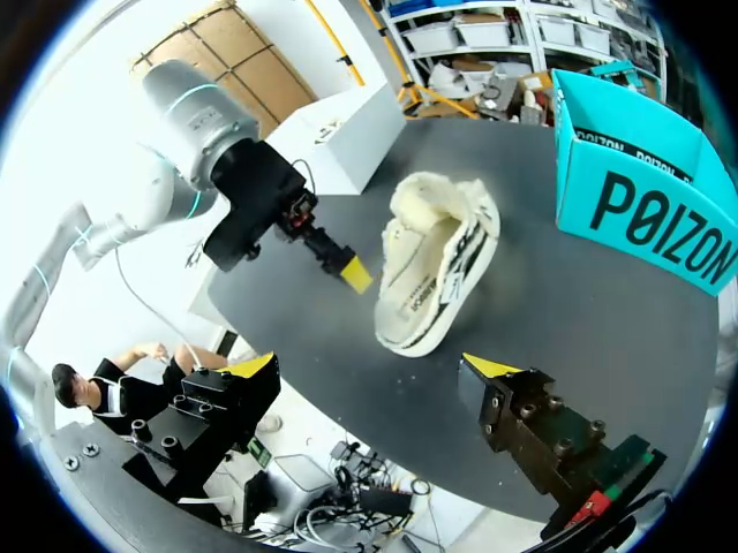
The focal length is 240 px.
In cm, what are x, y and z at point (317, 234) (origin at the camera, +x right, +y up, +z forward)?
(-4.9, 3.7, 21.9)

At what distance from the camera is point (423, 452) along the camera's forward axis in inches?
8.83

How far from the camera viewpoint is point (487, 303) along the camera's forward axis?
28.0cm

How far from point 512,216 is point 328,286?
0.32 meters

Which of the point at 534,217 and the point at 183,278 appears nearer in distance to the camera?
the point at 534,217

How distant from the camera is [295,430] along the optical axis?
41.63 inches

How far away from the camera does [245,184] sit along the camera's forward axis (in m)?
0.18

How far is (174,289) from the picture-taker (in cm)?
115.3

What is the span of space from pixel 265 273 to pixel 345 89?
5.929ft

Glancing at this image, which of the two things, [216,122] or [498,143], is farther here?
[498,143]

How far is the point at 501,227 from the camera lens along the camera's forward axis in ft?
1.04

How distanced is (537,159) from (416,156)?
259 millimetres

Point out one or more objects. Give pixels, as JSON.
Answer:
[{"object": "shoe", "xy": [438, 270]}]

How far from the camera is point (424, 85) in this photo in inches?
76.58

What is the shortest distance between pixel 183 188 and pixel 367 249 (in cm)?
29.9

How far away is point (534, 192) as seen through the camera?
0.32 m

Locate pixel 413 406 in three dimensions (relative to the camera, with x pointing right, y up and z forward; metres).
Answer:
(0.051, -0.159, 0.259)
